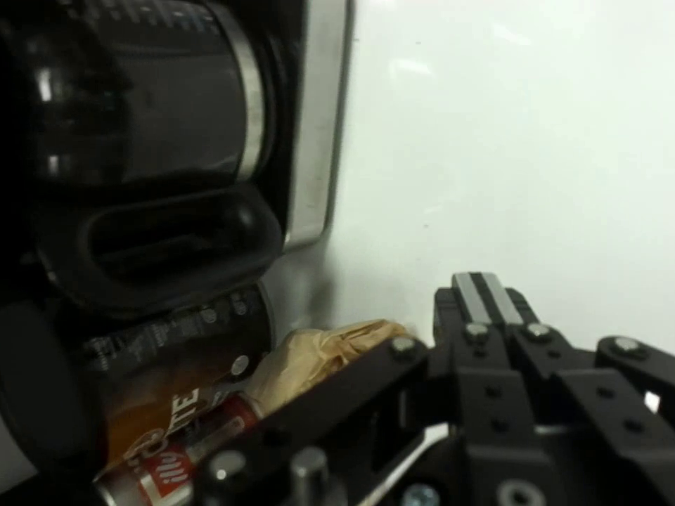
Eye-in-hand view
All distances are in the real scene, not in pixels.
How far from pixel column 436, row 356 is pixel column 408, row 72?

Somewhere around 232 millimeters.

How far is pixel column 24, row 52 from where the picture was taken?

Approximately 236 millimeters.

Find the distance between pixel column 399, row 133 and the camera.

Estimated at 325 millimeters.

